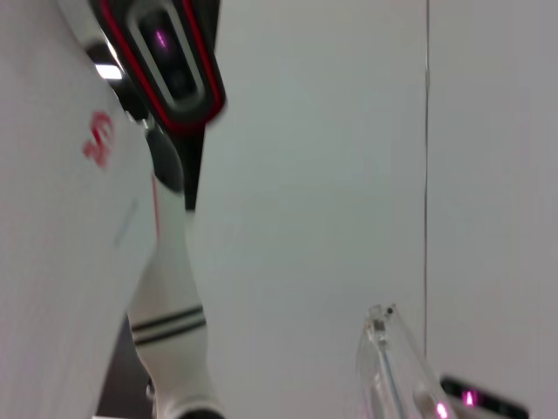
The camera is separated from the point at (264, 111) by 0.922 m.
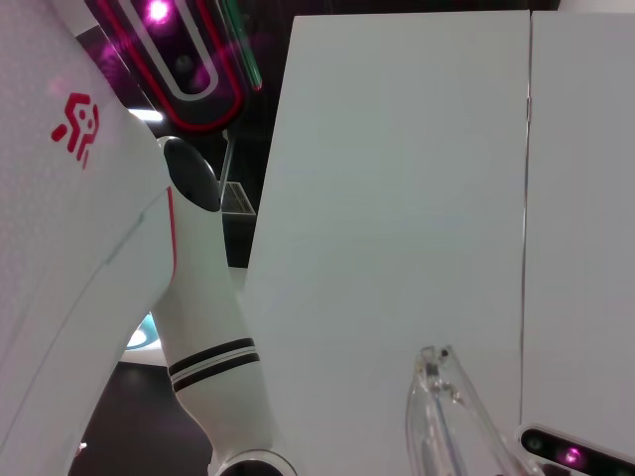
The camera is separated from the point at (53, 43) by 0.244 m.
